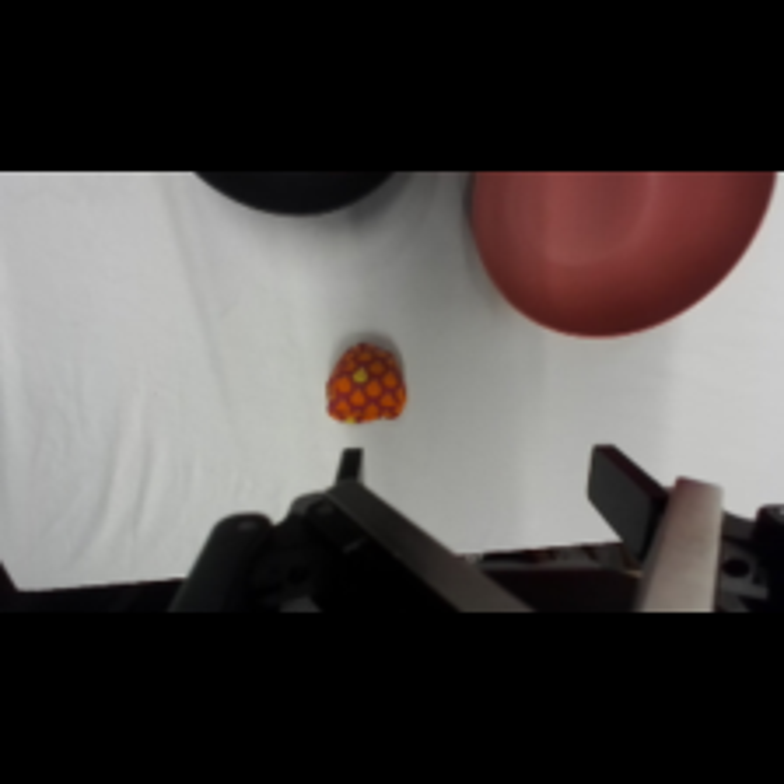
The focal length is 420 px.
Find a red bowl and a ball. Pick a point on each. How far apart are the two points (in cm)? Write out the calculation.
Red bowl: pixel (614, 246), depth: about 31.4 cm
Ball: pixel (365, 383), depth: about 31.3 cm
Offset in the image plane: about 21.1 cm
Depth offset = 31.4 - 31.3 = 0.1 cm
Total distance = sqrt(offset in the image plane^2 + depth offset^2) = sqrt(21.1^2 + 0.1^2) = 21.1 cm
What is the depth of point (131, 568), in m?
0.453
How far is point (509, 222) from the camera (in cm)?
30.7
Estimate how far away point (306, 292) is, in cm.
34.0
